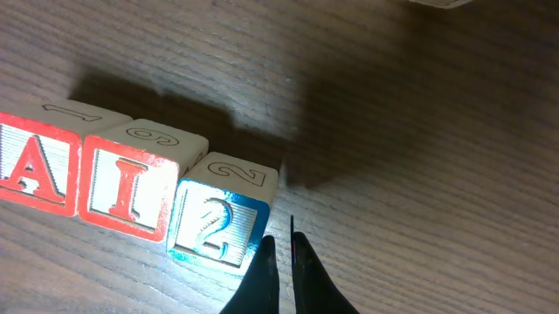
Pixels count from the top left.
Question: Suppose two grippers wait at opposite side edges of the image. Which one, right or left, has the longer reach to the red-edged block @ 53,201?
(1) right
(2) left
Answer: 1

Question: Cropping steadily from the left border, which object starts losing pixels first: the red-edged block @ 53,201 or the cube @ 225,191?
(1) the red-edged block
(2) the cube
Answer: 1

